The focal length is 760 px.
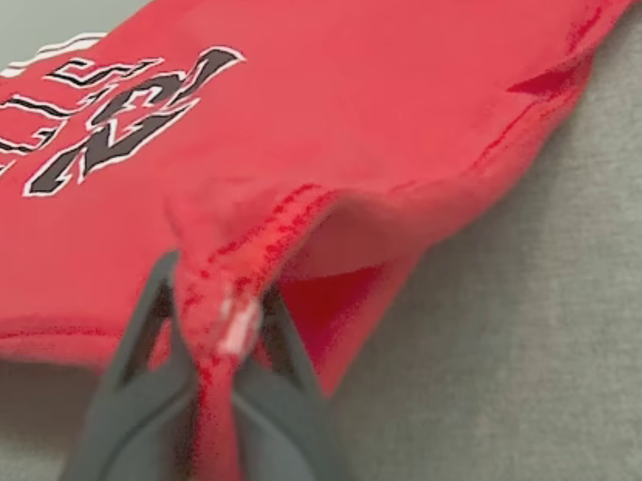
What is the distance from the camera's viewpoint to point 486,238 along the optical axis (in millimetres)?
199

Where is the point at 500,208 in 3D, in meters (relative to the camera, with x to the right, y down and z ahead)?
(0.046, -0.009, 0.205)

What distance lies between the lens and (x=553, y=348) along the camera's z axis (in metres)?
0.17

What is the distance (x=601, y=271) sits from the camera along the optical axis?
18.1 cm

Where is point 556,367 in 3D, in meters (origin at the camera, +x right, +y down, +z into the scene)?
(0.049, 0.026, 0.167)

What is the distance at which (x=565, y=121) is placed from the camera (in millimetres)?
222

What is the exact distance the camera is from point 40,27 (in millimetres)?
788

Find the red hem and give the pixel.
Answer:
[239, 286]

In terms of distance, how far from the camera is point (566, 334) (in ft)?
0.56

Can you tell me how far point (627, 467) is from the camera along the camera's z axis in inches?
5.85

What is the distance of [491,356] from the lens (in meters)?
0.17
